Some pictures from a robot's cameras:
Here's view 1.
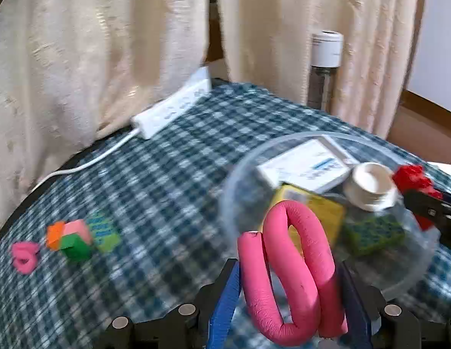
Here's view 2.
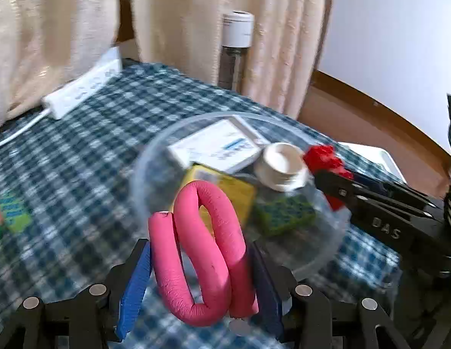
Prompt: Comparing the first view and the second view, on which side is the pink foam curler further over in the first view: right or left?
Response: Right

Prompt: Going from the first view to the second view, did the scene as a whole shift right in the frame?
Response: No

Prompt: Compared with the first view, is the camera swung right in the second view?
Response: Yes

